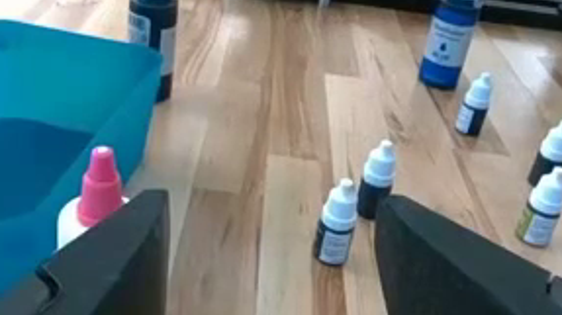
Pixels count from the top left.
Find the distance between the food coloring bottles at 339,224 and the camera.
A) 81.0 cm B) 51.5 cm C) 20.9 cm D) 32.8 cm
D)
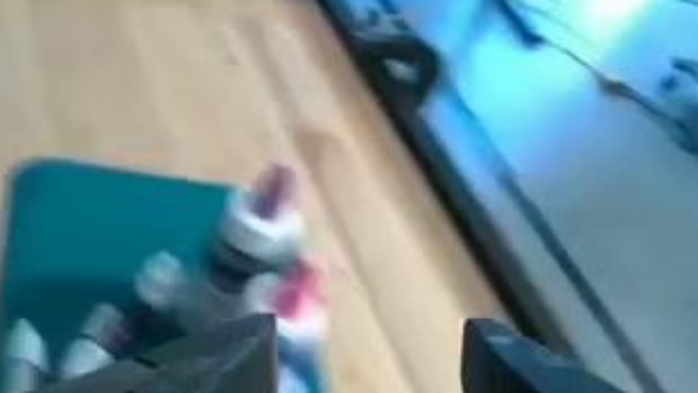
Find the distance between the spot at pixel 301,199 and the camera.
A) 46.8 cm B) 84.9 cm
A)
